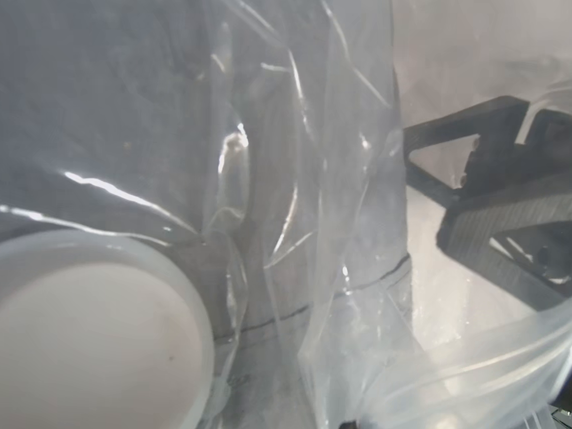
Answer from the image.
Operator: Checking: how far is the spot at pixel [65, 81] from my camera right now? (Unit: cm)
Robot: 7.6 centimeters
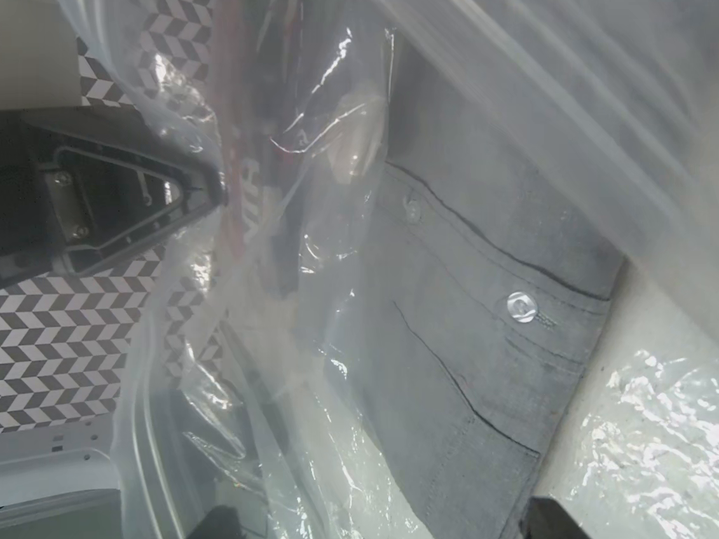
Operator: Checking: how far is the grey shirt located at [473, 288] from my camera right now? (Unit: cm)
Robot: 19.9 centimeters
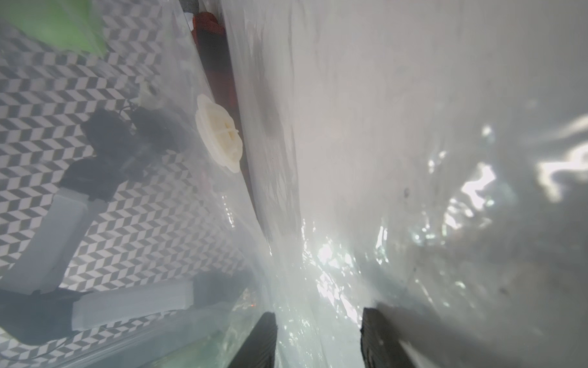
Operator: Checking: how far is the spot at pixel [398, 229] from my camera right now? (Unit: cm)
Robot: 7.1 centimeters
